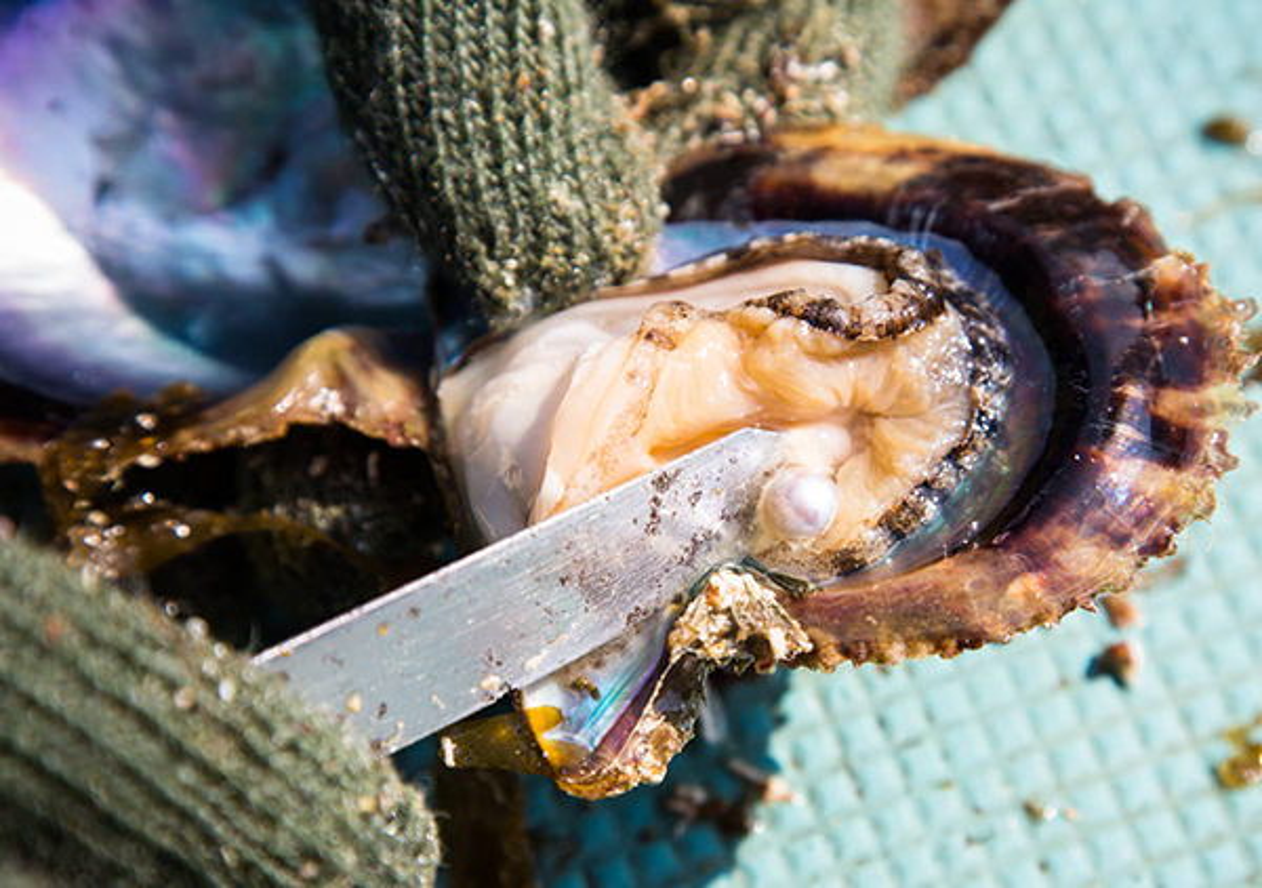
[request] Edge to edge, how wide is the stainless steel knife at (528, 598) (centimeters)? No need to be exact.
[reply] Something like 1 cm.
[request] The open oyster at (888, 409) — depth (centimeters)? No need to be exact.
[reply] The depth is 15 cm.
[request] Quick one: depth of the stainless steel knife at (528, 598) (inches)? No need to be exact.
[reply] 5 in, roughly.
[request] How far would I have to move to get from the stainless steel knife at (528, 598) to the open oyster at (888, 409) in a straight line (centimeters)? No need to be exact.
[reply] Around 4 cm.
